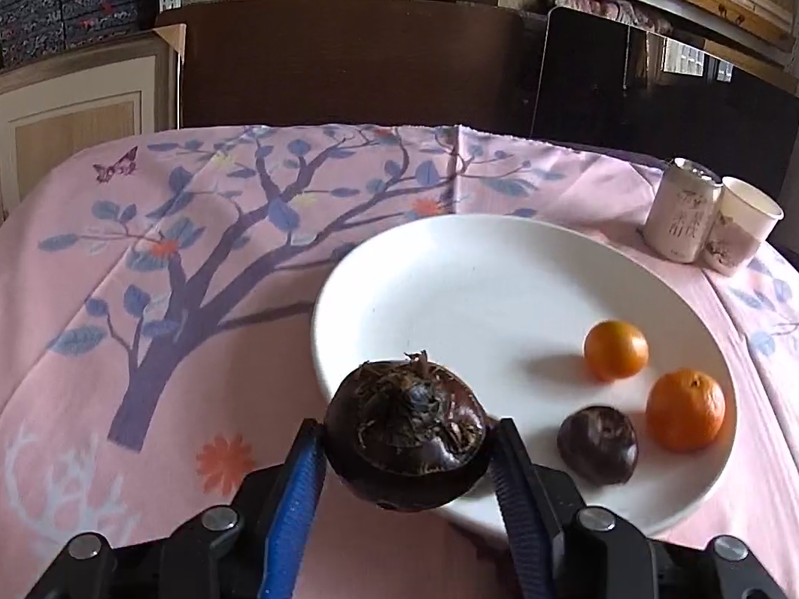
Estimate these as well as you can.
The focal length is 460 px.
Am I right that the wrinkled dark fruit near <405, 428> is wider than 2cm?

yes

which is nearer, the pink patterned cloth near <117, 360> or the white plate near <502, 299>

The pink patterned cloth, by the look of it.

I'd like to know which is nearer the camera: the smooth orange near <685, 405> or the wrinkled dark fruit near <405, 428>.

The wrinkled dark fruit.

